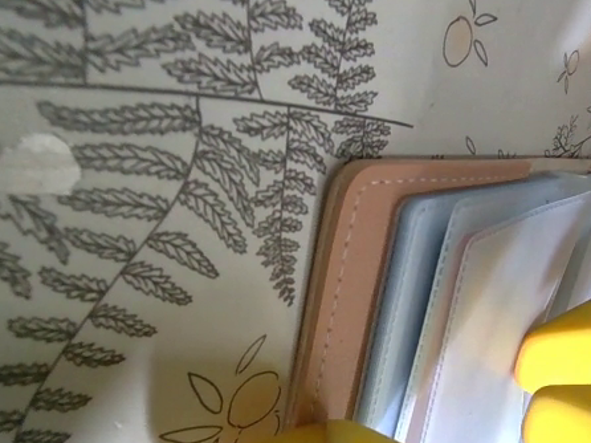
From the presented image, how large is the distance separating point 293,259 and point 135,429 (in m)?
0.031

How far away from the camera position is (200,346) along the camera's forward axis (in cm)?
6.8

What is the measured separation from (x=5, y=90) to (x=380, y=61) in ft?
0.161

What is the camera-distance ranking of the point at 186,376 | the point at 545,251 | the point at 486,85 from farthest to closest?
the point at 545,251, the point at 486,85, the point at 186,376

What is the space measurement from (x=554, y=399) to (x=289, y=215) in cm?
7.3

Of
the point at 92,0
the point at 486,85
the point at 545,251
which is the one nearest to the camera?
the point at 92,0

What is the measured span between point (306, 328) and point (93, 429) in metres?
0.034

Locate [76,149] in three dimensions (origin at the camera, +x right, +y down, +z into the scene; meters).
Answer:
(-0.021, -0.007, 0.050)

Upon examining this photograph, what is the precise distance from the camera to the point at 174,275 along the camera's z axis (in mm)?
62

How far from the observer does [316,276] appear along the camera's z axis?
7.9cm

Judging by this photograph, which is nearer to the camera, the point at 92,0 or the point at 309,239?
the point at 92,0

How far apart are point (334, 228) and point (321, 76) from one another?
21 millimetres

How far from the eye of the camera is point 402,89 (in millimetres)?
80

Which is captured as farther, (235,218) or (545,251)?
(545,251)

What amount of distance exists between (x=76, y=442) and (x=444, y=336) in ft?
0.240

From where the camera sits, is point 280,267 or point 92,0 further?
point 280,267

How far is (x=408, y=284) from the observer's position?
0.089 m

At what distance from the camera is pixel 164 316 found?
63 mm

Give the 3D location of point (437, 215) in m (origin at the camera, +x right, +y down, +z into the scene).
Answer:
(0.024, -0.001, 0.088)

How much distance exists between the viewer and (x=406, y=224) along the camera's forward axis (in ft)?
0.273

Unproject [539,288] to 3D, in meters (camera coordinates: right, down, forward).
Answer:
(0.066, 0.018, 0.136)

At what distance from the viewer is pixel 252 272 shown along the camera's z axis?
71 mm

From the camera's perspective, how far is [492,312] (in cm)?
11.8
